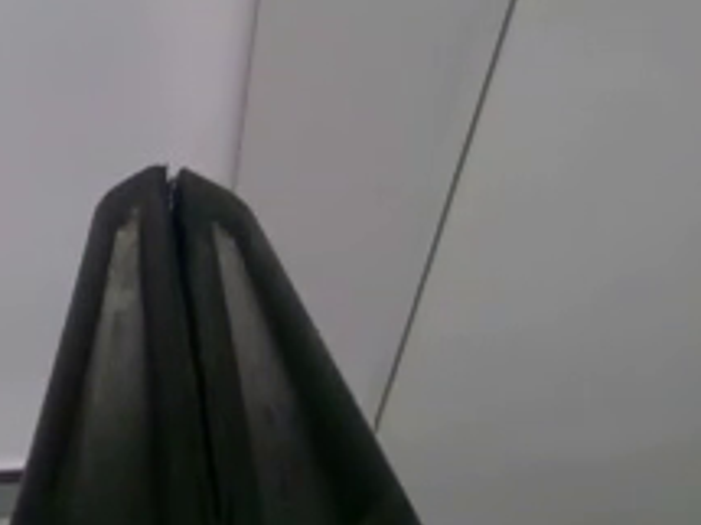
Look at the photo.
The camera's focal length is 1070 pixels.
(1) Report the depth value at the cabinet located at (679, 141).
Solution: It's 39.6 cm away.
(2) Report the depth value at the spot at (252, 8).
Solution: It's 63.4 cm away.
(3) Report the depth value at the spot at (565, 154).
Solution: It's 38.5 cm away.
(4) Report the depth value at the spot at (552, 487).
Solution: It's 55.9 cm away.
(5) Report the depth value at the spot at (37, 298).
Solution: It's 76.0 cm away.
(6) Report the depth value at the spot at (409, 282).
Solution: It's 42.8 cm away.
